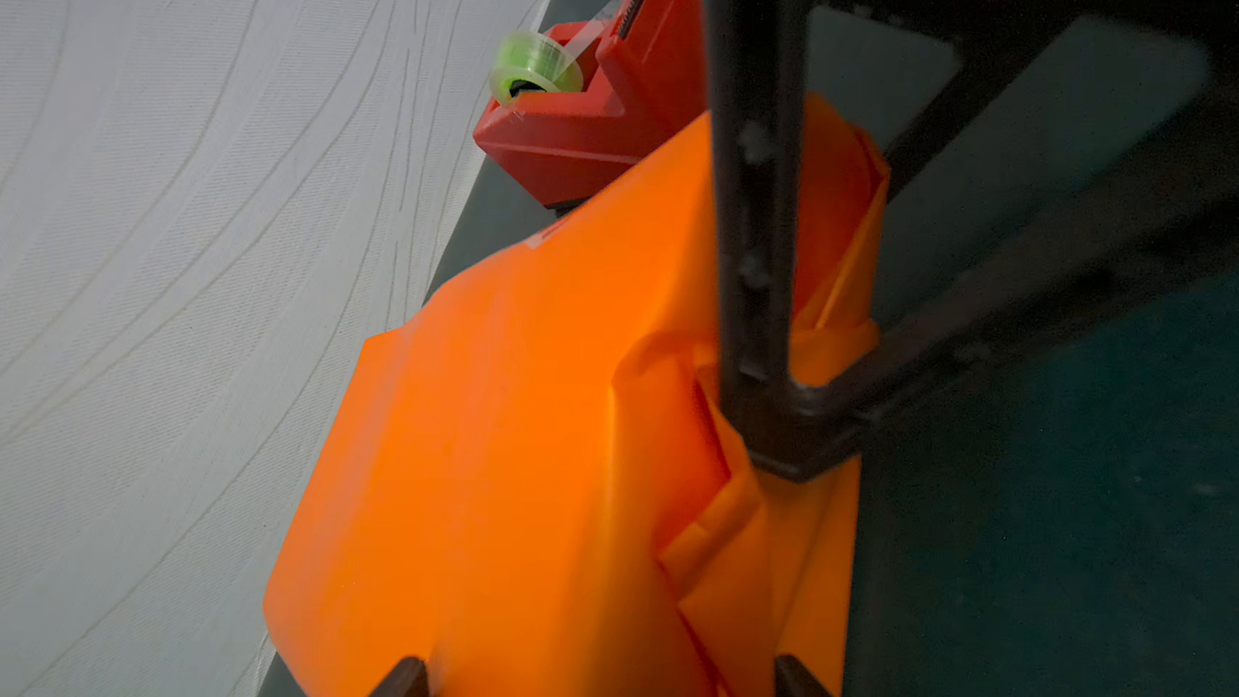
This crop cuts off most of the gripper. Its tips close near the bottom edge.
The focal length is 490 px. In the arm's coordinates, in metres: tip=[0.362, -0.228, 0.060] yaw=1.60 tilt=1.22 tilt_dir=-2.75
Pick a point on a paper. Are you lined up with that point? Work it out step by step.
Paper: at (510, 443)
Where the gripper would land if lowered vertically: (588, 695)
Gap right in the picture ≈ 0.005 m (measured in the arm's xy plane; from this camera angle, the point appears left of the landing spot)
Gap up in the picture ≈ 0.040 m
Picture right, in the arm's axes = (cos(yaw), sin(yaw)) = (cos(1.60), sin(1.60)) = (-0.029, 1.000)
Picture up, in the arm's axes = (-sin(yaw), cos(yaw)) = (-1.000, -0.029)
Move = gap right · picture right + gap up · picture up = 0.005 · (-0.029, 1.000) + 0.040 · (-1.000, -0.029) = (-0.040, 0.004) m
Target = tip + move = (0.362, -0.228) + (-0.040, 0.004) = (0.322, -0.224) m
Distance to move = √((-0.040)² + 0.004²) = 0.040 m
Lined up (within 0.02 m)? 0.040 ≥ 0.02, so no
